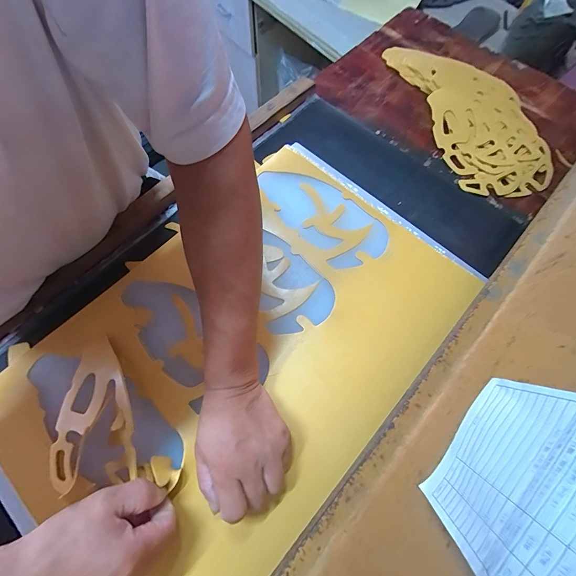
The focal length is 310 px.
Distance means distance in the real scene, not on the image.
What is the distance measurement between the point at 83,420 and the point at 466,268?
20.67 inches

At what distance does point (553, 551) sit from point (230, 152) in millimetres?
276

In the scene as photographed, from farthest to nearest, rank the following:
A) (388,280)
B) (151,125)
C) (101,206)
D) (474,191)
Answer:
(474,191)
(388,280)
(101,206)
(151,125)

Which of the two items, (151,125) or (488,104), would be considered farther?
(488,104)

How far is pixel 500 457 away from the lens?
16.9 centimetres

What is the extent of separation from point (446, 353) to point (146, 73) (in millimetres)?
361

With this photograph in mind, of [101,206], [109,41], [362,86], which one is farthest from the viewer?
[362,86]

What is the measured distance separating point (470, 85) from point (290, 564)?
2.559 feet

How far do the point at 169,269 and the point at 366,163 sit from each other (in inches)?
15.33

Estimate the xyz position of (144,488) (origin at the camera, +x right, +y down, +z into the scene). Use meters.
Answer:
(-0.138, 0.193, 0.300)

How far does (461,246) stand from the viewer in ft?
1.61

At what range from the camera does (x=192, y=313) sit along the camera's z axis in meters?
0.42

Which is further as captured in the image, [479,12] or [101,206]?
[479,12]

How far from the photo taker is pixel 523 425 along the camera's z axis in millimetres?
170

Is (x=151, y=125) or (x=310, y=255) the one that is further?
(x=310, y=255)

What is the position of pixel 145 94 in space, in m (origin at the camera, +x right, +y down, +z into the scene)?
(-0.091, -0.123, 0.199)

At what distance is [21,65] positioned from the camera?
18.4 centimetres

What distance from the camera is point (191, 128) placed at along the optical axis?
0.22 metres

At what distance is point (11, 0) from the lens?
16.0cm

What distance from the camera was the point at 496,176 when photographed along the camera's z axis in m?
0.53

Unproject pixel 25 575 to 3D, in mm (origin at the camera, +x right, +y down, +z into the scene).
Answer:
(-192, 211, 229)

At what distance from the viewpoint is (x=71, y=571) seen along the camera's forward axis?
0.24 metres

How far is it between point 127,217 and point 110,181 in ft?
0.41
